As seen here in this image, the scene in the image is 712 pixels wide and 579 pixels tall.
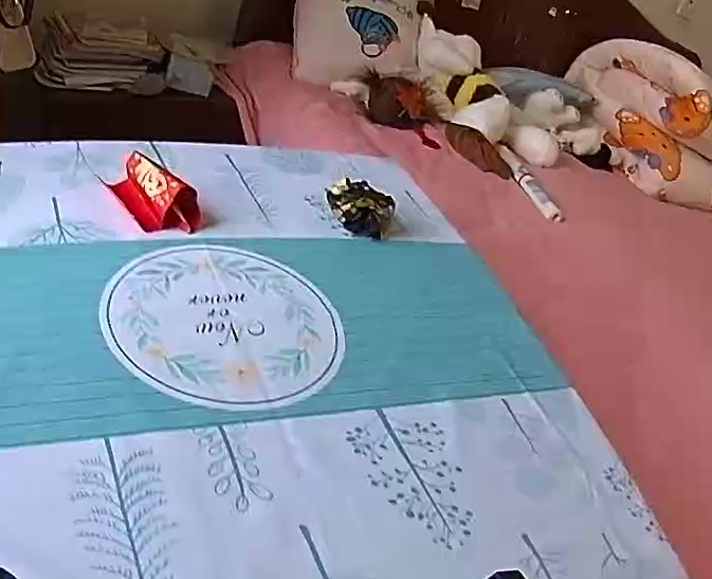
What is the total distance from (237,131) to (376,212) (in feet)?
2.68

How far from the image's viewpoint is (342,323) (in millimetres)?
567

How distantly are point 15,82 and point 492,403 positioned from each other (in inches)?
45.52

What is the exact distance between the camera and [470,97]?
4.829 ft

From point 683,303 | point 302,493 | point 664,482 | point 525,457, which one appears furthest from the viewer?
point 683,303

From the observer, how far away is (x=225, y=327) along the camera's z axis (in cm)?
51.6

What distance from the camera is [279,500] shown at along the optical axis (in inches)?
15.77

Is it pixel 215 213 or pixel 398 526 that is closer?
pixel 398 526

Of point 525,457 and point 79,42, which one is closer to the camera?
point 525,457

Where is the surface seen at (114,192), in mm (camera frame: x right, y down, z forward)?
(-239, -105, 624)

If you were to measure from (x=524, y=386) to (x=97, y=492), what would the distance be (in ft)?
1.25

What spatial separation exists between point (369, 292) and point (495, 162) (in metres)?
0.85

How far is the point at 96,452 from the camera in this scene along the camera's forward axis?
384mm

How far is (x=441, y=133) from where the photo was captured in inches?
55.99

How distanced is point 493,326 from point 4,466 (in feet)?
1.52

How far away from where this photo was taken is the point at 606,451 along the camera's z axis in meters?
0.55

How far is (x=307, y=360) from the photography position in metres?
0.51

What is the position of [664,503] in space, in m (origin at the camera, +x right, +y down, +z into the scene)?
(0.403, 0.248, 0.731)

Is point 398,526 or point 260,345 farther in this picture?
point 260,345

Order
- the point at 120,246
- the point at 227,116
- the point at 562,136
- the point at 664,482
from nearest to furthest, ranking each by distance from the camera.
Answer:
the point at 120,246
the point at 664,482
the point at 227,116
the point at 562,136

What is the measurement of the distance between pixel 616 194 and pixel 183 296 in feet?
4.47

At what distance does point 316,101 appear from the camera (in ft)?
4.47

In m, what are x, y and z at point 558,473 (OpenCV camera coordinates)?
(0.170, 0.143, 0.502)
